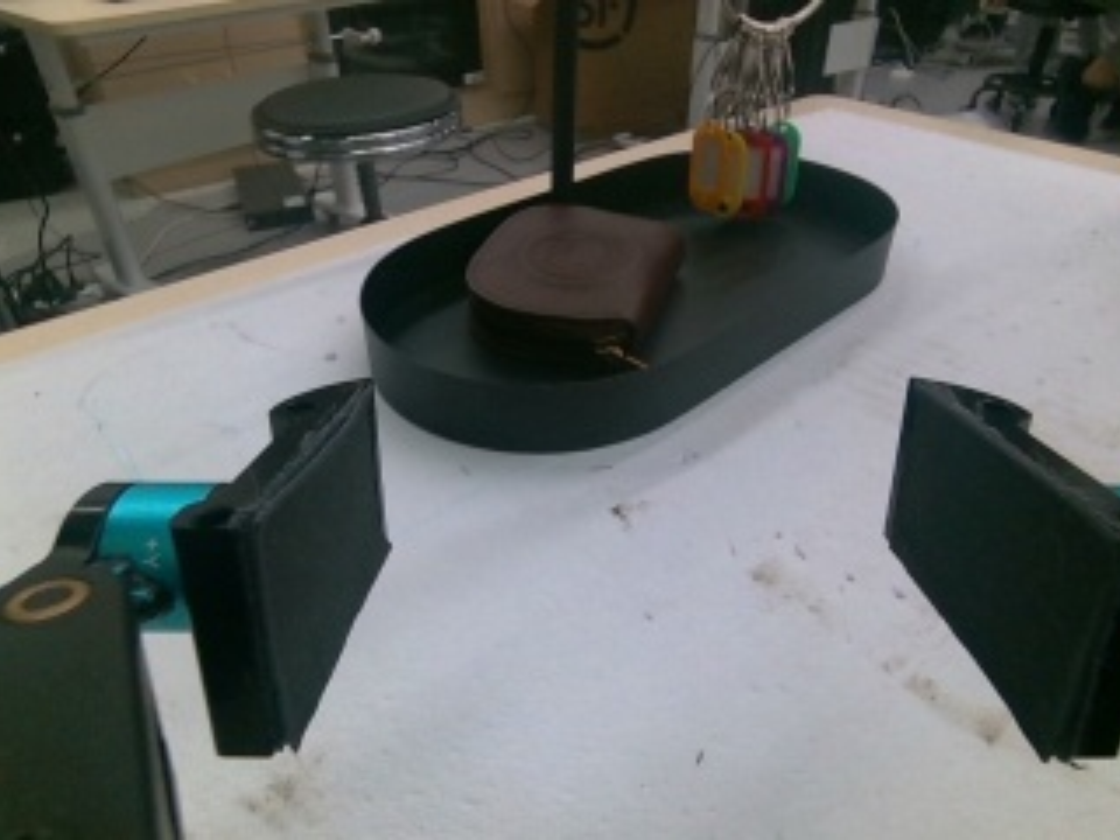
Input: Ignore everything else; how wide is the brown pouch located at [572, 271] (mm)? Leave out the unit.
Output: 88
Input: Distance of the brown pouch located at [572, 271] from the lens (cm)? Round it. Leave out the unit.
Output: 33
